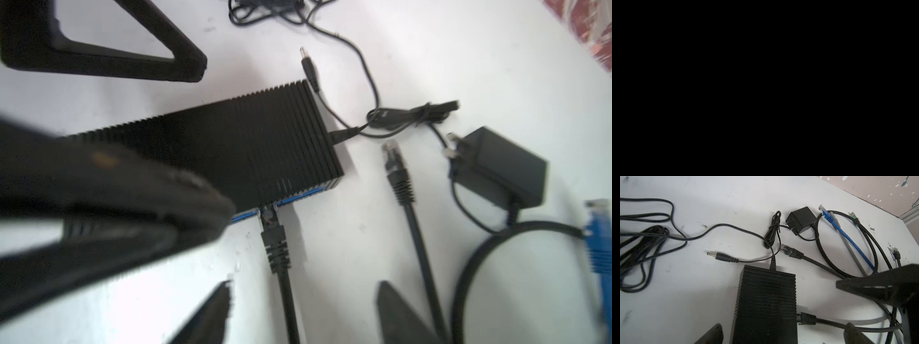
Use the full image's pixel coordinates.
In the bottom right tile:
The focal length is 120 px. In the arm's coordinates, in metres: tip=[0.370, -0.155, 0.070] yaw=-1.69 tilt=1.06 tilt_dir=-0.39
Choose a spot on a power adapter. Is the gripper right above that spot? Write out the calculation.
Power adapter: at (802, 219)
Going straight down, the gripper lands at: (767, 330)
Error right in the image ≈ 0.054 m
Error up in the image ≈ 0.162 m
Image right, in the arm's axes = (cos(yaw), sin(yaw)) = (cos(-1.69), sin(-1.69)) = (-0.119, -0.993)
Image up, in the arm's axes = (-sin(yaw), cos(yaw)) = (0.993, -0.119)
Move = error right × image right + error up × image up = 0.054 × (-0.119, -0.993) + 0.162 × (0.993, -0.119) = (0.154, -0.073) m
Goal = tip + move = (0.370, -0.155) + (0.154, -0.073) = (0.524, -0.228) m
Distance to move = √(0.154² + (-0.073)²) = 0.170 m
Lined up (within 0.02 m)? 0.170 ≥ 0.02, so no
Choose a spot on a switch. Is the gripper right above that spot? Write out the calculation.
Switch: at (765, 312)
Going straight down, the gripper lands at: (767, 330)
Error right in the image ≈ -0.003 m
Error up in the image ≈ 0.016 m
Image right, in the arm's axes = (cos(yaw), sin(yaw)) = (cos(-1.69), sin(-1.69)) = (-0.119, -0.993)
Image up, in the arm's axes = (-sin(yaw), cos(yaw)) = (0.993, -0.119)
Move = error right × image right + error up × image up = -0.003 × (-0.119, -0.993) + 0.016 × (0.993, -0.119) = (0.016, 0.001) m
Goal = tip + move = (0.370, -0.155) + (0.016, 0.001) = (0.386, -0.154) m
Distance to move = √(0.016² + 0.001²) = 0.016 m
Lined up (within 0.02 m)? 0.016 < 0.02, so yes
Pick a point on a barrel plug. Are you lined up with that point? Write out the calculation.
Barrel plug: at (722, 256)
Going straight down, the gripper lands at: (767, 330)
Error right in the image ≈ -0.056 m
Error up in the image ≈ 0.075 m
Image right, in the arm's axes = (cos(yaw), sin(yaw)) = (cos(-1.69), sin(-1.69)) = (-0.119, -0.993)
Image up, in the arm's axes = (-sin(yaw), cos(yaw)) = (0.993, -0.119)
Move = error right × image right + error up × image up = -0.056 × (-0.119, -0.993) + 0.075 × (0.993, -0.119) = (0.081, 0.047) m
Goal = tip + move = (0.370, -0.155) + (0.081, 0.047) = (0.451, -0.108) m
Distance to move = √(0.081² + 0.047²) = 0.094 m
Lined up (within 0.02 m)? 0.094 ≥ 0.02, so no
